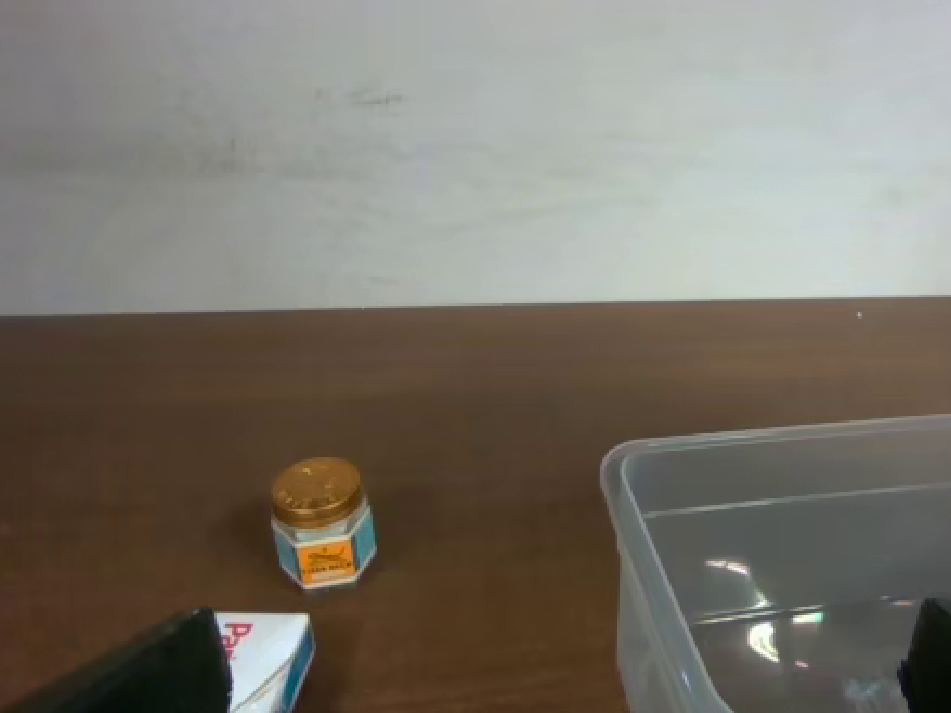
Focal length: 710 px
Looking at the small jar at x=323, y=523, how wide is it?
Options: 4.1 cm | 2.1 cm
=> 4.1 cm
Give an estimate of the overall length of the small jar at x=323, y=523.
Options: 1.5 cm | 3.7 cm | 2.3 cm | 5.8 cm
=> 5.8 cm
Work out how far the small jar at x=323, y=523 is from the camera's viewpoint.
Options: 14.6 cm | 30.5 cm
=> 30.5 cm
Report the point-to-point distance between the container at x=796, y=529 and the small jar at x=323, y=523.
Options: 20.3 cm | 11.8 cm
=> 20.3 cm
